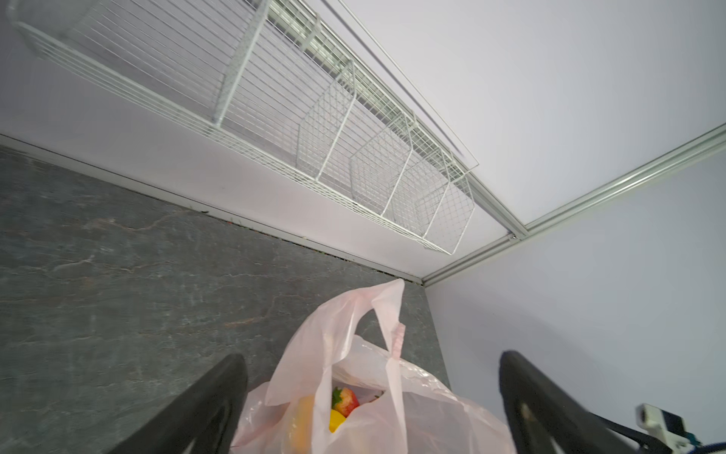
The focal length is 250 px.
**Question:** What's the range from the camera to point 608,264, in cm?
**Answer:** 66.8 cm

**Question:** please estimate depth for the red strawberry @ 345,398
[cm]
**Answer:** 47.5 cm

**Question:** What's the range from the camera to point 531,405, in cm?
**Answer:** 7.7 cm

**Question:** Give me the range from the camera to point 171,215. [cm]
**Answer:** 45.7 cm

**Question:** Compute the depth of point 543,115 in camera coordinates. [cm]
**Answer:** 47.4 cm

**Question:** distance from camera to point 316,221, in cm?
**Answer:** 62.9 cm

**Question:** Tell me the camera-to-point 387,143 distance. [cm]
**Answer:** 46.8 cm

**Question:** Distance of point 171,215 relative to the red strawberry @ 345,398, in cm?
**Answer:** 44.8 cm

